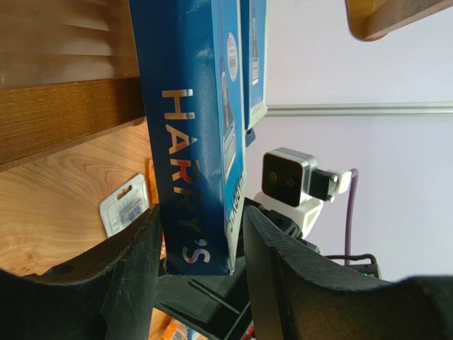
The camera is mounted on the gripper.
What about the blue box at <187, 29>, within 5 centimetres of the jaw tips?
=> no
